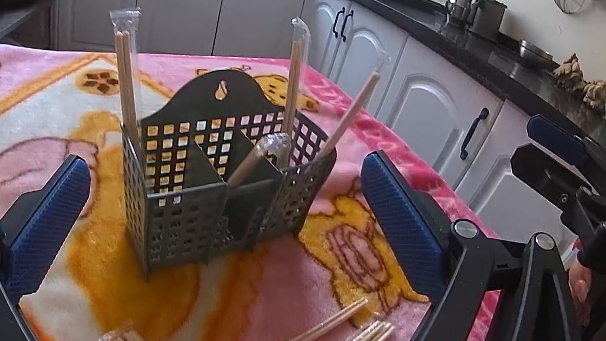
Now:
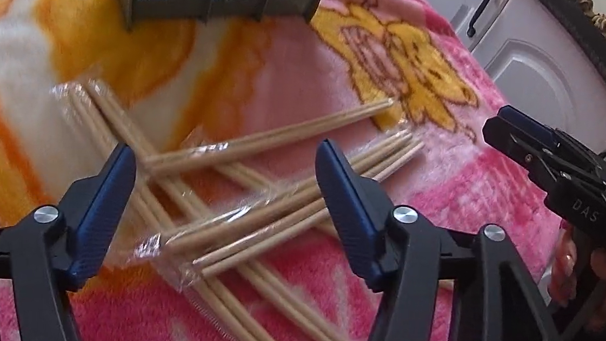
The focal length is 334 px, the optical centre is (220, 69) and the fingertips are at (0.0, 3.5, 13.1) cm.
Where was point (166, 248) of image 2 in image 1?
out of view
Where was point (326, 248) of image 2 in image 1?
out of view
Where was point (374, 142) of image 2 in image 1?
[350, 339]
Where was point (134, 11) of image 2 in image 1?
[149, 267]
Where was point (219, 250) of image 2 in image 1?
out of view
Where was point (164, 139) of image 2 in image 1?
out of view
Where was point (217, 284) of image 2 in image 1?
out of view
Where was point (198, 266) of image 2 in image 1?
out of view
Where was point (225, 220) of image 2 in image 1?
out of view
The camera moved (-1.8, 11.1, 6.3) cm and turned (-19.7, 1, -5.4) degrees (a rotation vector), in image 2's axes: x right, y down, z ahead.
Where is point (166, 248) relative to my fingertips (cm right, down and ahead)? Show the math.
Same point in image 1: out of view, so can't triangulate
Estimated depth ≈ 12.0 cm
Right of the camera ≈ -2.2 cm
Down from the camera ≈ 7.3 cm
From the fingertips = (right, down, depth) − fingertips = (-2.2, 7.3, 12.0) − (0.0, 3.5, 13.1) = (-2.2, 3.8, -1.1) cm
Is that point where the fingertips would close? no
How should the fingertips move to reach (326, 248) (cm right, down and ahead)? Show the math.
Same point in image 1: out of view, so can't triangulate
Estimated depth ≈ 14.5 cm
Right of the camera ≈ 5.4 cm
Down from the camera ≈ 9.1 cm
From the fingertips = (right, down, depth) − fingertips = (5.4, 9.1, 14.5) − (0.0, 3.5, 13.1) = (5.4, 5.6, 1.4) cm
Is that point where the fingertips would close? no
